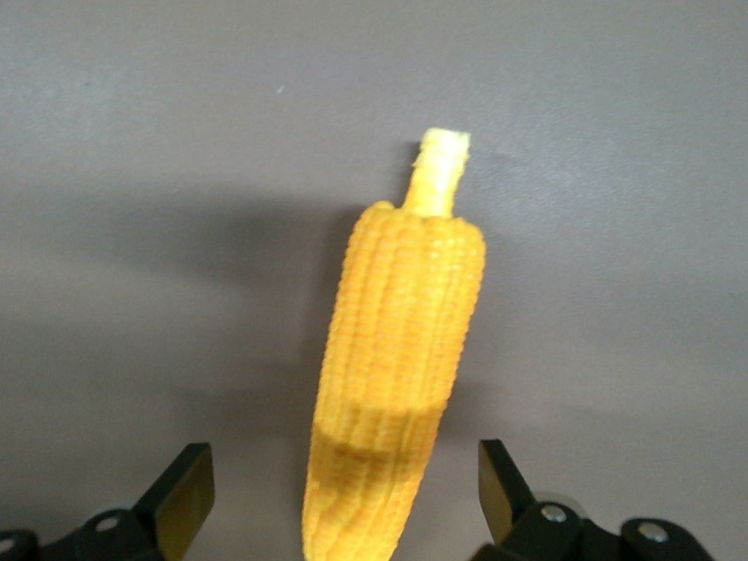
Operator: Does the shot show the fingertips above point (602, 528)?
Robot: yes
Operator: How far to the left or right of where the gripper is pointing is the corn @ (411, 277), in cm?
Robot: right 2
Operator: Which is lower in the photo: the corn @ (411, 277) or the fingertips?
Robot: the fingertips
